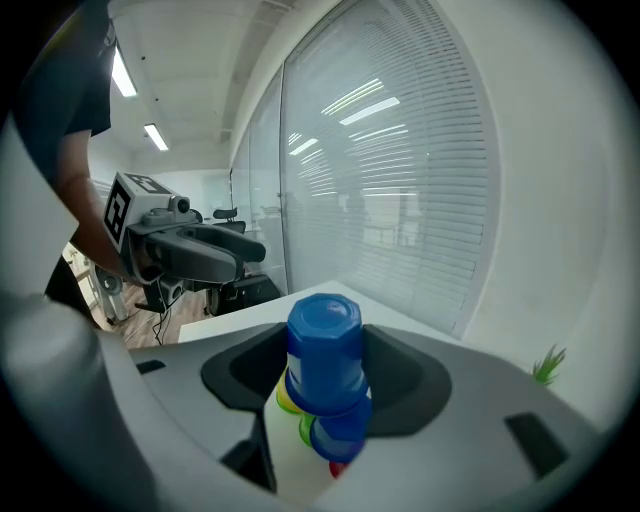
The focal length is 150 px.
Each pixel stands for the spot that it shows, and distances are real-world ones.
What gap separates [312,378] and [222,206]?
200.67 inches

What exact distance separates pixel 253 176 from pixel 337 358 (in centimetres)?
194.8

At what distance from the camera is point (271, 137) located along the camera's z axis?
1.01 m

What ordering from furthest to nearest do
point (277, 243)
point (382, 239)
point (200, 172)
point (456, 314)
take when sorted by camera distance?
point (200, 172), point (277, 243), point (382, 239), point (456, 314)

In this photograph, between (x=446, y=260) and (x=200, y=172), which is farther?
(x=200, y=172)

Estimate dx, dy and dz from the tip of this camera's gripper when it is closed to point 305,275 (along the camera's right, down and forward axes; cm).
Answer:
(-11.6, 10.5, 84.5)

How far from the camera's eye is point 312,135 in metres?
0.65

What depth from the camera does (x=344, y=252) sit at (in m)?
0.64

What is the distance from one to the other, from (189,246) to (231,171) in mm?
4767

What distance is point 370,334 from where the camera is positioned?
0.264ft

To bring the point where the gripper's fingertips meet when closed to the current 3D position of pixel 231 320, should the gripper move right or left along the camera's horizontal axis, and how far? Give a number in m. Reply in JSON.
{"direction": "left", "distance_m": 0.273}

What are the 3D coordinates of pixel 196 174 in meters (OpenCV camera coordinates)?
(-3.786, -2.258, 3.364)

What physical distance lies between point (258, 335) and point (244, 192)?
99.03 inches

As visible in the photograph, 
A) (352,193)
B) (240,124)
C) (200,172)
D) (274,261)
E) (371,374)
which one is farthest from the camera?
(200,172)

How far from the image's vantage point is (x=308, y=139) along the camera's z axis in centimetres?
68.0

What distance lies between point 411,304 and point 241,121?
346.0cm

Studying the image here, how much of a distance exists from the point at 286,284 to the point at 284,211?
0.57 m

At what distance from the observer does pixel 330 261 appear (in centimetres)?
72.0

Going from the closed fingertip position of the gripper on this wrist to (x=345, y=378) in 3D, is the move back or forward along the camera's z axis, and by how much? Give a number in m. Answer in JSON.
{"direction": "back", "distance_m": 0.026}

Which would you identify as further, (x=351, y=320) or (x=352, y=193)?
(x=352, y=193)

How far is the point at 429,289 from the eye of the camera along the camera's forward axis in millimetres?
381

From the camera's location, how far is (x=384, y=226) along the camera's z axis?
1.541 feet

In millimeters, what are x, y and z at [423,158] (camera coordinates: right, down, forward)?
(266, -249, 325)

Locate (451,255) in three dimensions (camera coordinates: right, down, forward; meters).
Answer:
(0.328, 0.012, 0.322)

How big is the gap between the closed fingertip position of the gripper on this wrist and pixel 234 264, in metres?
0.08

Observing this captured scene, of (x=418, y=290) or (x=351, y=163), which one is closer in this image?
(x=418, y=290)

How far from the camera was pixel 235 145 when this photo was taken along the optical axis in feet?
8.36
